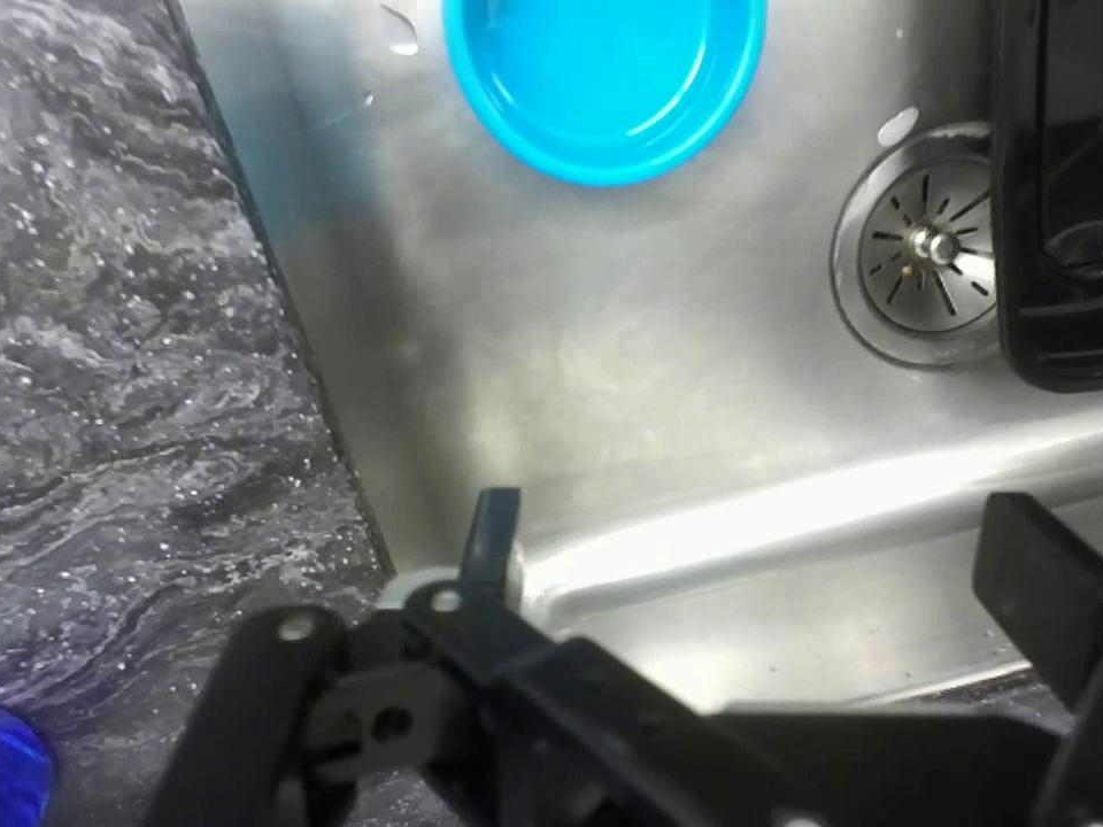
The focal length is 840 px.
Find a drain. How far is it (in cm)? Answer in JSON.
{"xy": [915, 239], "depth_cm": 39.8}
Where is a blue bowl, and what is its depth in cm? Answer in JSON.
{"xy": [603, 82], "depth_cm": 34.6}
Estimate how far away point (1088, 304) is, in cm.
41.5
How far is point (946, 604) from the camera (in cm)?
38.7
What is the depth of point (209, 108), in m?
0.217
